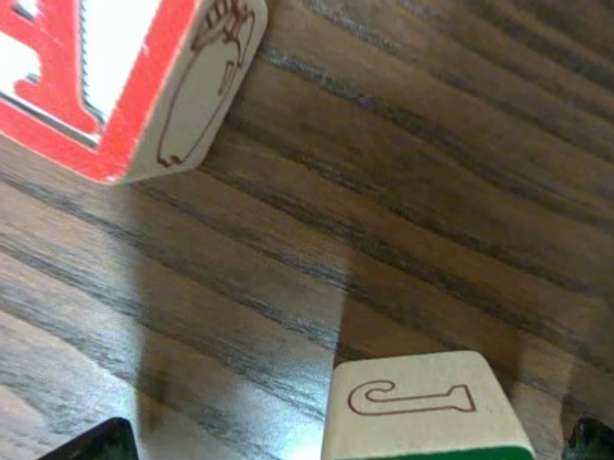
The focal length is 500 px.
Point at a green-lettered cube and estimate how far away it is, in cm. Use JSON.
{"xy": [429, 457], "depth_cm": 6.6}
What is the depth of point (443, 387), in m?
0.081
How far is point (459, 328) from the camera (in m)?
0.093
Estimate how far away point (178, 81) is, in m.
0.057
